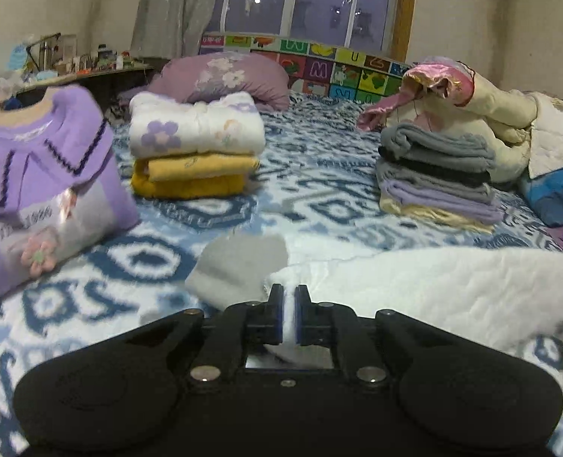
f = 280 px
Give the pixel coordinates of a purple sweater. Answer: (50, 180)
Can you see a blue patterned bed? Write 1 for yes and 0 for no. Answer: 1
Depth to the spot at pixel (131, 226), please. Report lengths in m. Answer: About 0.326m
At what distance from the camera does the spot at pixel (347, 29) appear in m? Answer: About 1.327m
